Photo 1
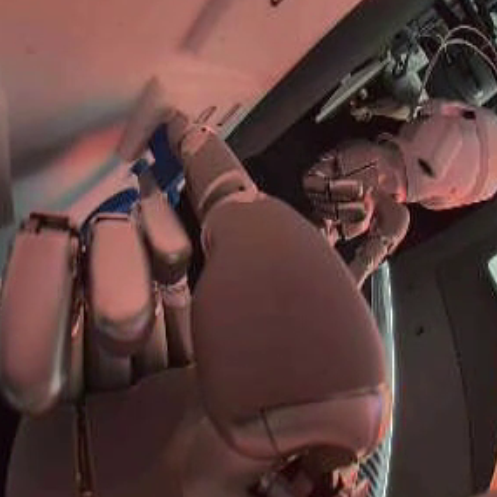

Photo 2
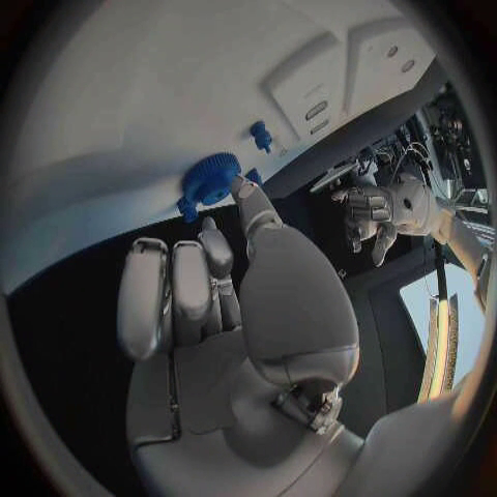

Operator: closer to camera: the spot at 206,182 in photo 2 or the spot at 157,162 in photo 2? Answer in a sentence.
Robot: The nearer to the camera, of the spot at 206,182 in photo 2 and the spot at 157,162 in photo 2, is the spot at 157,162 in photo 2.
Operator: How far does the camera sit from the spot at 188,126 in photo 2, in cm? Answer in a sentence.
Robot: The z-distance from the camera to the spot at 188,126 in photo 2 is 6.8 cm.
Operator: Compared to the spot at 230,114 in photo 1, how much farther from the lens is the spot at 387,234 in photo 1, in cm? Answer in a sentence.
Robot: The additional distance from the camera to the spot at 387,234 in photo 1, beyond the spot at 230,114 in photo 1, is 4.5 cm.
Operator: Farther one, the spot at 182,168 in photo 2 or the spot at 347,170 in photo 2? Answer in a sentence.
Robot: For the spot at 182,168 in photo 2 versus the spot at 347,170 in photo 2, the deeper object is the spot at 347,170 in photo 2.
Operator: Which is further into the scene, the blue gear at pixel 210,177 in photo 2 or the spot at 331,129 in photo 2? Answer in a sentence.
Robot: Out of the blue gear at pixel 210,177 in photo 2 and the spot at 331,129 in photo 2, the one further from the camera is the spot at 331,129 in photo 2.
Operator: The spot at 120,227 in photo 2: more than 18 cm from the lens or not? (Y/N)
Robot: N
